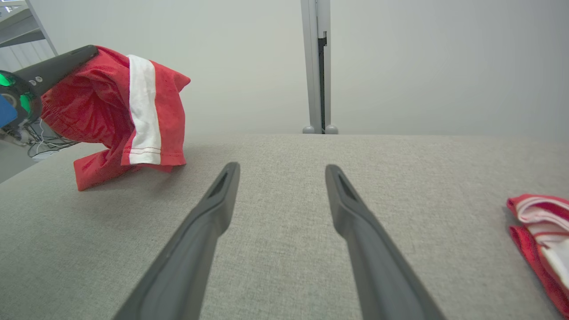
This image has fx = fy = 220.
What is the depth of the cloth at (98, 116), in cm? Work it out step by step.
Real size: about 14.0 cm
Endpoints: (50, 127), (180, 99)
Apparent size = sqrt((180 - 50)^2 + (127 - 99)^2) = 133 px
Distance = focal length * real size / apparent size = 220 * 14.0 / 133 = 23.2 cm
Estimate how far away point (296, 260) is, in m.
0.183
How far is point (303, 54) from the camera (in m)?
0.584
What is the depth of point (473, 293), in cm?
14.5
